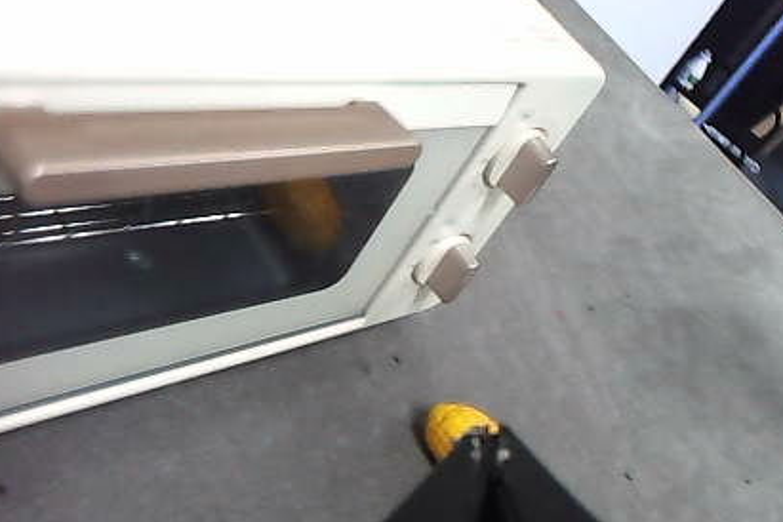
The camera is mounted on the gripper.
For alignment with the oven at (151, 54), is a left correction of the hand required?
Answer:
yes
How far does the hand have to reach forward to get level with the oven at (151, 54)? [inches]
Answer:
5.5
